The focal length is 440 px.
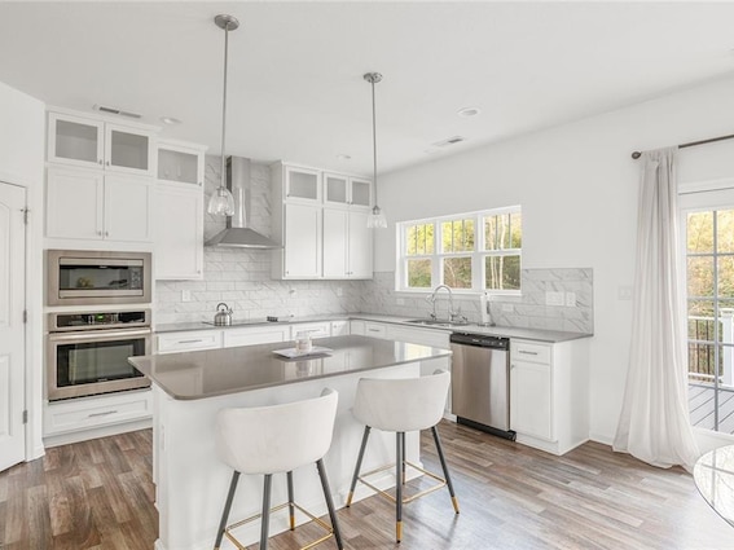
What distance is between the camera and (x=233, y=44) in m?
2.53

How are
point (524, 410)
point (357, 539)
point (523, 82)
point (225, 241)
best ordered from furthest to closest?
1. point (225, 241)
2. point (524, 410)
3. point (523, 82)
4. point (357, 539)

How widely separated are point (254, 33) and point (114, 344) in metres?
2.82

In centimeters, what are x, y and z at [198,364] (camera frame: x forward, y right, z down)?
(237, -91, 48)

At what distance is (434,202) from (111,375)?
3.67 m

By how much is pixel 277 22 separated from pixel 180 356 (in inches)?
76.2

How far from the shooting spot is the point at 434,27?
2354mm

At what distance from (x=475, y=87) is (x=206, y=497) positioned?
3004mm

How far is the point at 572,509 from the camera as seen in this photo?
254 centimetres

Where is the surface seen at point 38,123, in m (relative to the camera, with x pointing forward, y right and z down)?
(3.37, -2.51, -1.16)

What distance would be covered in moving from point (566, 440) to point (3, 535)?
12.0 feet

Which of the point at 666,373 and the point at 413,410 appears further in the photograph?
the point at 666,373

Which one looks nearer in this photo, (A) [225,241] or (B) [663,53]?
(B) [663,53]

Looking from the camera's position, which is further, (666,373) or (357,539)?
(666,373)

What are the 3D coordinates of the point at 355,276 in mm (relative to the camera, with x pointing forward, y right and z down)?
(5787, -152, 17)

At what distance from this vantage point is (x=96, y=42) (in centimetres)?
252

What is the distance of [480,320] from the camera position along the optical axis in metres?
4.53

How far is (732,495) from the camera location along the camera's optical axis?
54.7 inches

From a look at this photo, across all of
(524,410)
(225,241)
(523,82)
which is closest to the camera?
(523,82)

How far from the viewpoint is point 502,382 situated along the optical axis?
12.1 feet

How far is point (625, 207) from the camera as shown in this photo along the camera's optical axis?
3482 mm

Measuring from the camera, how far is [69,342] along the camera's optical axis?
3.54m

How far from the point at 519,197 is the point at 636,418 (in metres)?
2.14
